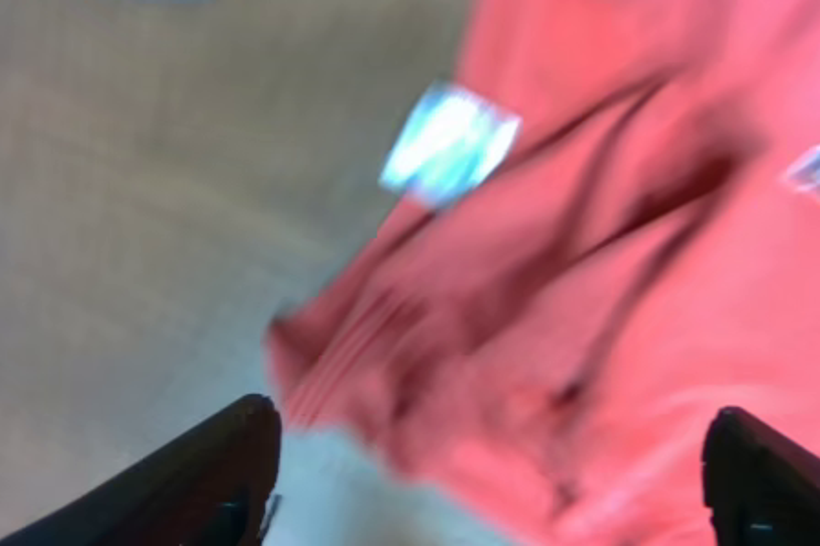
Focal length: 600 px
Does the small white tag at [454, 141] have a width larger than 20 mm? Yep.
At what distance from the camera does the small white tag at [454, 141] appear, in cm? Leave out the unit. 21.4
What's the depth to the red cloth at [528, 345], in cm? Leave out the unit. 22.6
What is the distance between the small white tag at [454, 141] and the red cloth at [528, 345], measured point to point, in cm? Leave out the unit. 8.1
